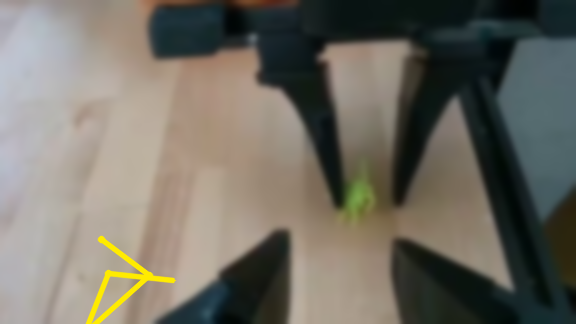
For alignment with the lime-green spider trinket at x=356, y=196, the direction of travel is right.
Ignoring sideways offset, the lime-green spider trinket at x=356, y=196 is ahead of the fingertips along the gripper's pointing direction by 98 mm.
